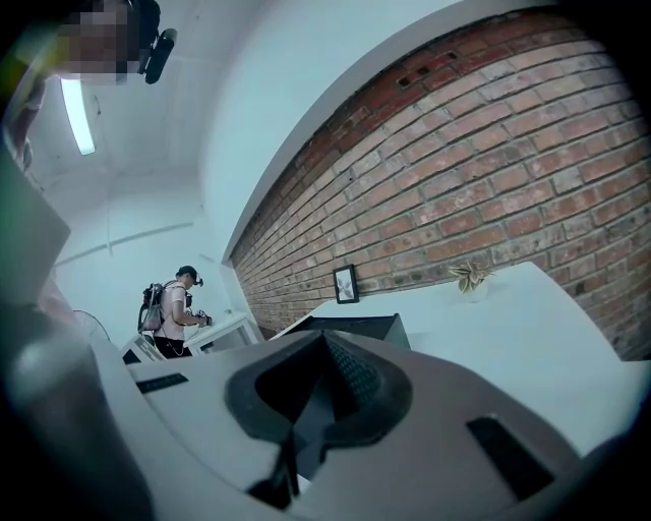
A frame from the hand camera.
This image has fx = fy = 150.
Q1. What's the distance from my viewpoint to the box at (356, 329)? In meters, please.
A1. Around 0.252 meters

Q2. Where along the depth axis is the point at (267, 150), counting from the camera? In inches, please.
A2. Around 22.4 inches

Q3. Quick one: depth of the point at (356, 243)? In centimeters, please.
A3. Around 57.8 centimeters

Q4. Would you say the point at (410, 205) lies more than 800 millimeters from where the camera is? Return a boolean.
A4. False

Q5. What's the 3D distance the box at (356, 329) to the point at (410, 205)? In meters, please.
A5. Around 0.382 meters

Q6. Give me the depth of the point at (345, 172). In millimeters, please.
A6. Around 524 millimeters

